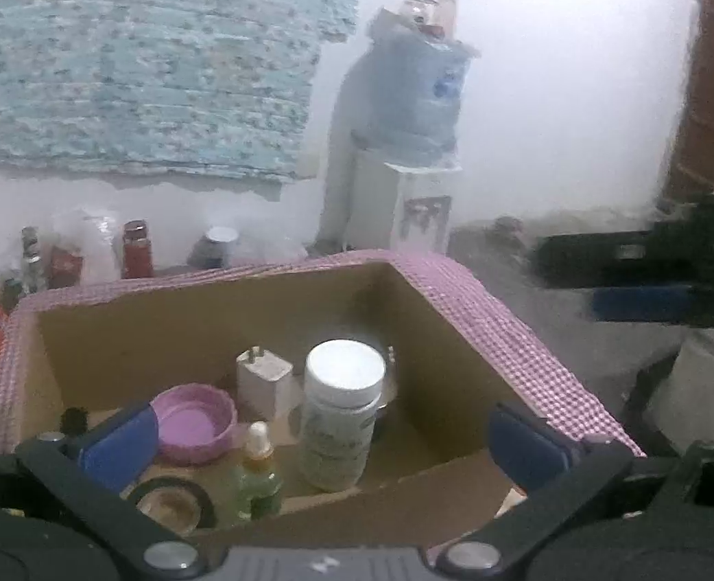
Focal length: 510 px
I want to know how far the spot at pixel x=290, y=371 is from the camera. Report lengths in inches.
approx. 19.8 inches

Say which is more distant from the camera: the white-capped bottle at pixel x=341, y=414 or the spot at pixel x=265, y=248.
the spot at pixel x=265, y=248

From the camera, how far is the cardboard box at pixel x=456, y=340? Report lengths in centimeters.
approx. 46.0 centimeters

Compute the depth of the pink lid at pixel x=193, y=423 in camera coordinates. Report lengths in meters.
approx. 0.480 meters

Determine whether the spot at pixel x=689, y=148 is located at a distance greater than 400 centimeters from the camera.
no

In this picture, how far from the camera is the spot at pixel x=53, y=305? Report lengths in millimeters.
approx. 440 millimeters

